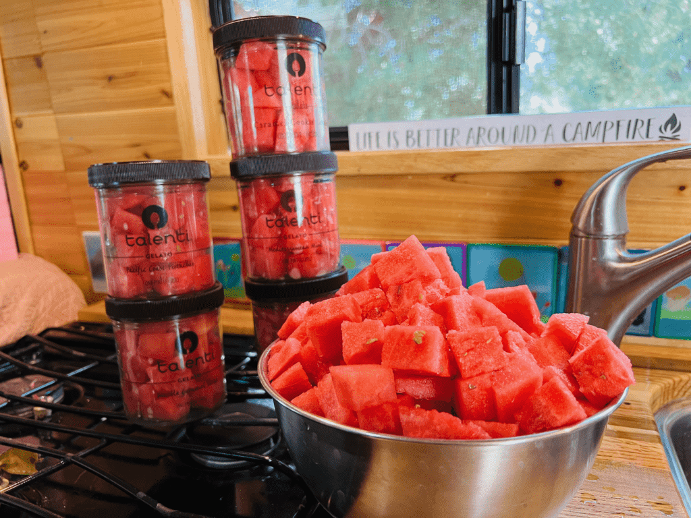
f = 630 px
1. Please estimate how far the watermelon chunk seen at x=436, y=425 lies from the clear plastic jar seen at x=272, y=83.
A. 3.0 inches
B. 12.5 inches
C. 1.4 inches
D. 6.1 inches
B. 12.5 inches
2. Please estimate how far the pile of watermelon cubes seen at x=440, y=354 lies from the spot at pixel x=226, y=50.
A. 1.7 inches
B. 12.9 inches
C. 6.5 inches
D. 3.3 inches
B. 12.9 inches
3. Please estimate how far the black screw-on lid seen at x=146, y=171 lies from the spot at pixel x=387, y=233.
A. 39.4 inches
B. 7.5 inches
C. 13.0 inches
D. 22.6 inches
C. 13.0 inches
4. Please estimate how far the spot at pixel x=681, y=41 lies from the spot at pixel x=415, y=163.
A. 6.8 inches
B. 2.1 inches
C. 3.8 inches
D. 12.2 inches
D. 12.2 inches
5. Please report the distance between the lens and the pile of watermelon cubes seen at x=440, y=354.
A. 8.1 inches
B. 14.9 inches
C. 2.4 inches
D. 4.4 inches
B. 14.9 inches
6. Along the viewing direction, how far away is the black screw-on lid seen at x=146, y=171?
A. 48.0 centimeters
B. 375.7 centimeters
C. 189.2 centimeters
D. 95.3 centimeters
A. 48.0 centimeters
